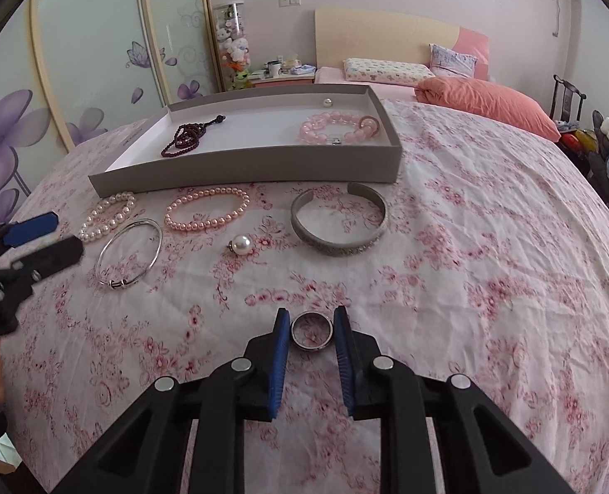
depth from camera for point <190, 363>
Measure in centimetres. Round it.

12 centimetres

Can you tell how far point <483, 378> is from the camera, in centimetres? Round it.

9 centimetres

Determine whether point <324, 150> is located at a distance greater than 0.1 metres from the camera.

Yep

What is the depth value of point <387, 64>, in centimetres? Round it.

144 centimetres

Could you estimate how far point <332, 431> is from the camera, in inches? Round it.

4 inches

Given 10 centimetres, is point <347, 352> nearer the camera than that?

Yep

